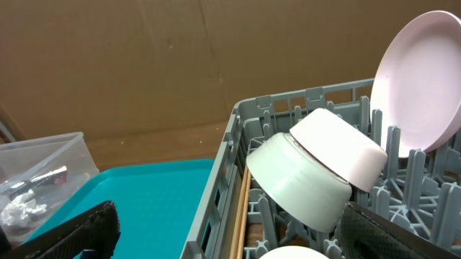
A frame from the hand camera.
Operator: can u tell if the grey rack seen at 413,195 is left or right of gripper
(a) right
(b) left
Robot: a
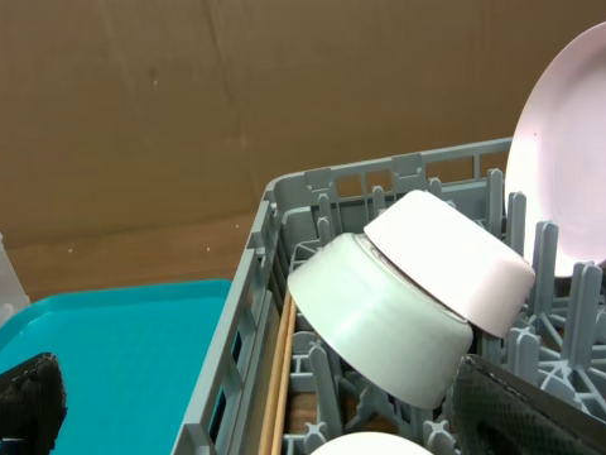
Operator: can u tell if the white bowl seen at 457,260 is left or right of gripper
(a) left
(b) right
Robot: b
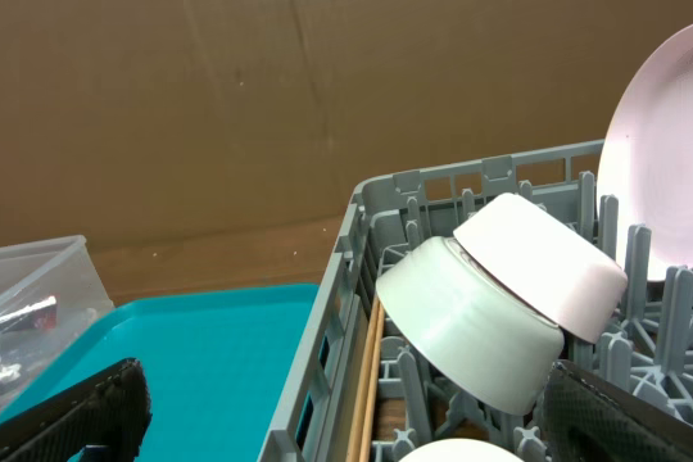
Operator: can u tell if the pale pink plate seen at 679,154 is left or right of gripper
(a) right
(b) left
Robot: a
